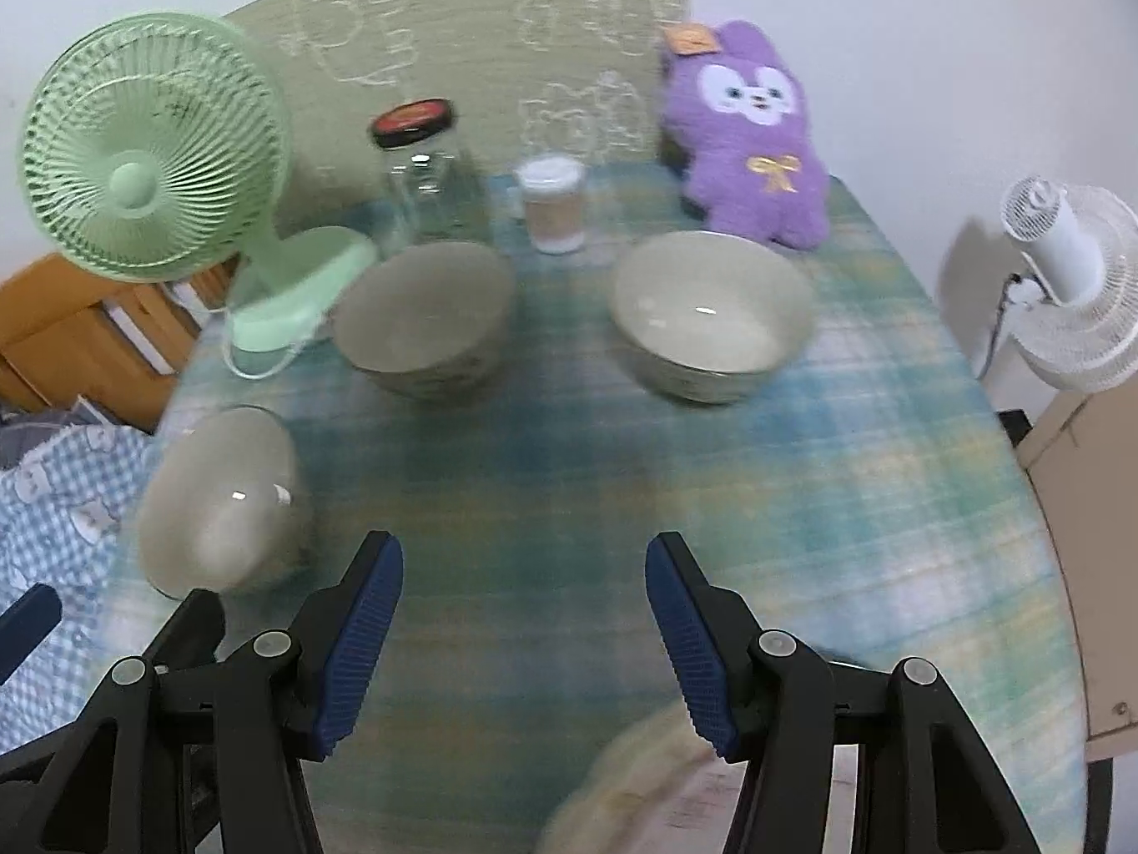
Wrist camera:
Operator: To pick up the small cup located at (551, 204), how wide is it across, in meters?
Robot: Just about 0.052m.
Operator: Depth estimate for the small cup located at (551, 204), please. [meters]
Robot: Depth: 0.389m.
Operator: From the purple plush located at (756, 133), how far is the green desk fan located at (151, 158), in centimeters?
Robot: My estimate is 43.5cm.
